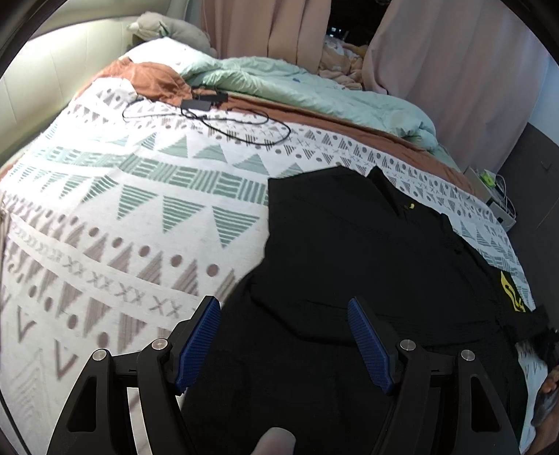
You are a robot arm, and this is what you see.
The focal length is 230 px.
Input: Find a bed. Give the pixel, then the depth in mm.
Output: [116, 204], 271 millimeters
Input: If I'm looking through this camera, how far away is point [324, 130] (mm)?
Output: 561 millimeters
